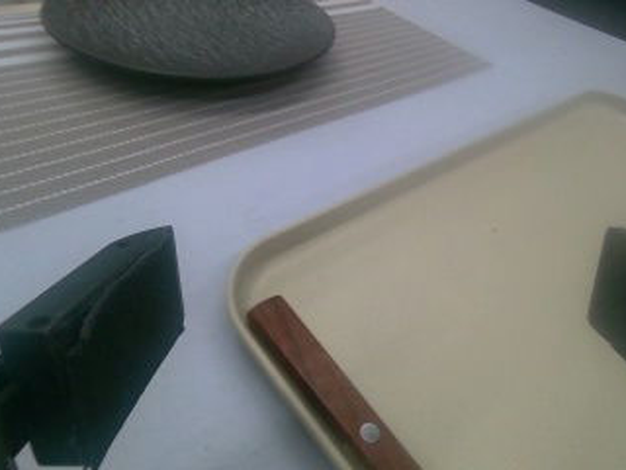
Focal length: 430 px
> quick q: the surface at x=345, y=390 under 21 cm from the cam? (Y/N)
Y
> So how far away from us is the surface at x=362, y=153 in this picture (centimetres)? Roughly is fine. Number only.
27
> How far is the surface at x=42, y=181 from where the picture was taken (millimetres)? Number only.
216
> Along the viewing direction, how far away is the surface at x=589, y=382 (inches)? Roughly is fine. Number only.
7
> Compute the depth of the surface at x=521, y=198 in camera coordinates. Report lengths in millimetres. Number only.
248
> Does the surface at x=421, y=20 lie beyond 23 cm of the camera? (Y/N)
Y
